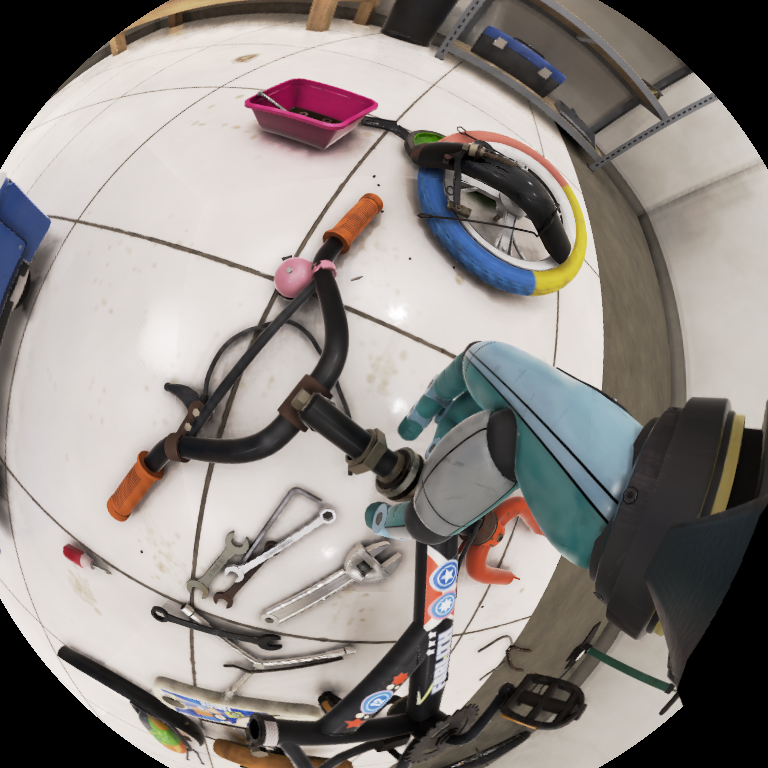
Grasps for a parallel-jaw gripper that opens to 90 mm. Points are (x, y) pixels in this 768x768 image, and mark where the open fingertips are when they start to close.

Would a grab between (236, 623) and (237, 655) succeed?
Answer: Yes

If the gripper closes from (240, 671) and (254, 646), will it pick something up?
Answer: No

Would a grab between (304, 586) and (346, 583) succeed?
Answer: No

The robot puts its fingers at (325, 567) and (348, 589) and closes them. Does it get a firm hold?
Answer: Yes

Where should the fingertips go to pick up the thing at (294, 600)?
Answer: [[312, 574], [333, 599]]

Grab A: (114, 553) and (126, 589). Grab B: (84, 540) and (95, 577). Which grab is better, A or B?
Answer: B

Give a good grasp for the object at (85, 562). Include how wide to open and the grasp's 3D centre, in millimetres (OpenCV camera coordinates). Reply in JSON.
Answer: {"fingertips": [[78, 536], [89, 573]], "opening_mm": 58, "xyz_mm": [-385, 220, 121]}

